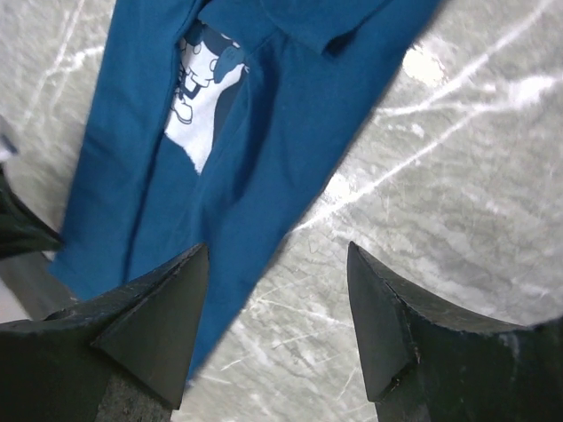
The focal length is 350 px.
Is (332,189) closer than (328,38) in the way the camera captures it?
No

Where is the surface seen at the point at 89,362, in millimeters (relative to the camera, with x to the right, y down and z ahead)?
(-34, 27, 63)

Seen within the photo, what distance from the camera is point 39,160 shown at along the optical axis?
16.85 inches

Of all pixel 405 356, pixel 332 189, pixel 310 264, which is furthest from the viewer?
pixel 310 264

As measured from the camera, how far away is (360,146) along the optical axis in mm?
217

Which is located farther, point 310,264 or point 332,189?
point 310,264

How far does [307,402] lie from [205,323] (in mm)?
110

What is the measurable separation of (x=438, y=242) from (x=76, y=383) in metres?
0.19

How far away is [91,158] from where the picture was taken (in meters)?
0.36

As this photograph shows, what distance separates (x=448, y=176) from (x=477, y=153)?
19mm

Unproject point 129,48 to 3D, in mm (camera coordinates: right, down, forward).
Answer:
(-131, -140, 299)

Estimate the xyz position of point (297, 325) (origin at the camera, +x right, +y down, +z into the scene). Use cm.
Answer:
(1.2, 8.8, 26.9)

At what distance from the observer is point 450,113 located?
0.615ft

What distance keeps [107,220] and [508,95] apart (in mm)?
361

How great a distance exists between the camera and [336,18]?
7.83 inches

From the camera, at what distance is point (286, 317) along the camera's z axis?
0.896 ft

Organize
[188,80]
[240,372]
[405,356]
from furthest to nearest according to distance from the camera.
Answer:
[240,372] > [188,80] > [405,356]

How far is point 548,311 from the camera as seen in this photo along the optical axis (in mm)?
181

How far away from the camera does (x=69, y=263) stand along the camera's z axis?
42.4cm

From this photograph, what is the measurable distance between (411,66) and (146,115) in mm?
222

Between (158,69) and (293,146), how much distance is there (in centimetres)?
13.9

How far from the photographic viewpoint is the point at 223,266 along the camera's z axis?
0.964ft

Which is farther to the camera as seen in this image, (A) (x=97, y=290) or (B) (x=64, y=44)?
(A) (x=97, y=290)
